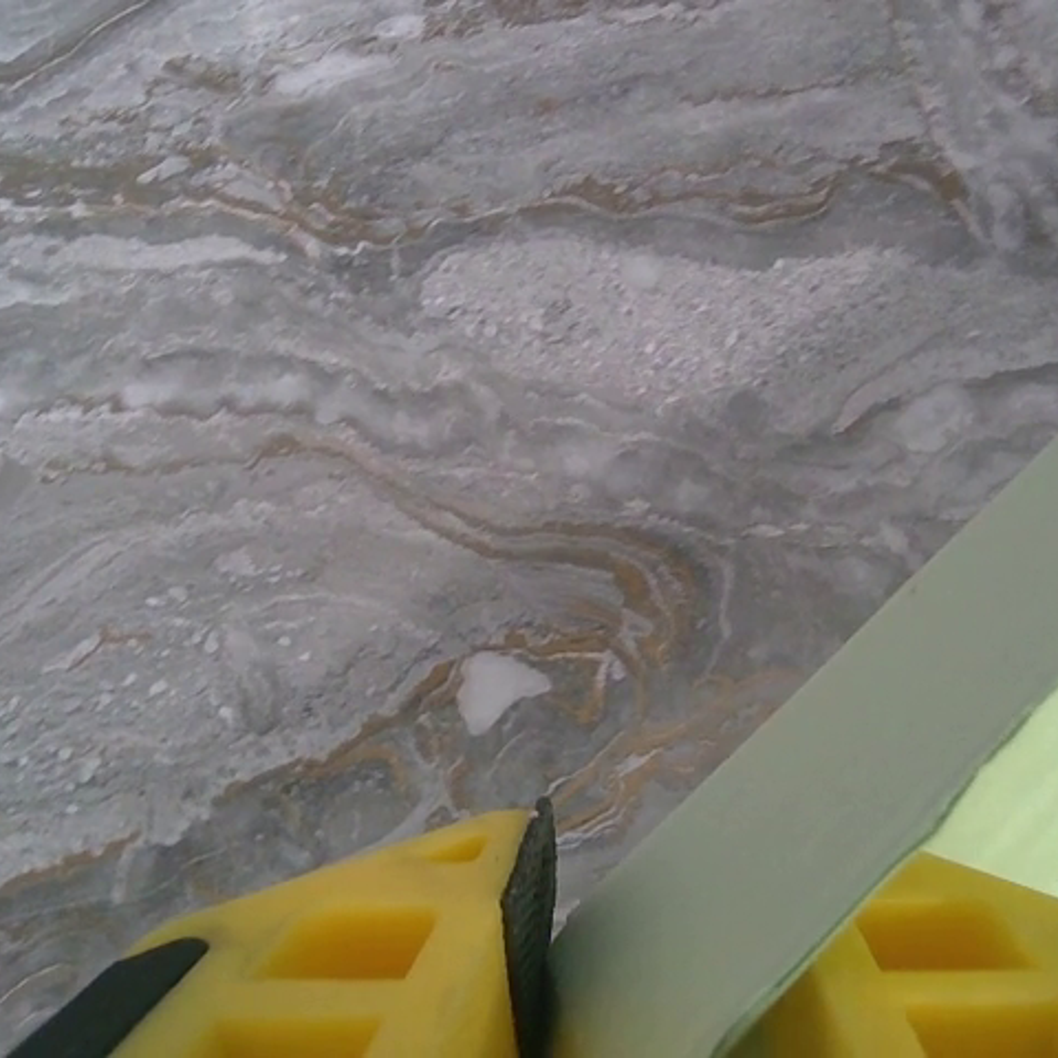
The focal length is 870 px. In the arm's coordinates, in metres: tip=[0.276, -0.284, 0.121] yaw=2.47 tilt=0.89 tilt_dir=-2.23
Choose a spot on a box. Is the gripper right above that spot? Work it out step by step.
Box: pixel (977, 664)
Where the gripper would land: (655, 897)
Error right in the image ≈ 0.035 m
Error up in the image ≈ 0.017 m
Image right, in the arm's axes = (cos(yaw), sin(yaw)) = (cos(2.47), sin(2.47)) = (-0.783, 0.622)
Image up, in the arm's axes = (-sin(yaw), cos(yaw)) = (-0.622, -0.783)
Move = error right × image right + error up × image up = 0.035 × (-0.783, 0.622) + 0.017 × (-0.622, -0.783) = (-0.038, 0.008) m
Target = tip + move = (0.276, -0.284) + (-0.038, 0.008) = (0.238, -0.276) m
Length of the move = √((-0.038)² + 0.008²) = 0.039 m
Lined up (within 0.02 m)? 0.039 ≥ 0.02, so no
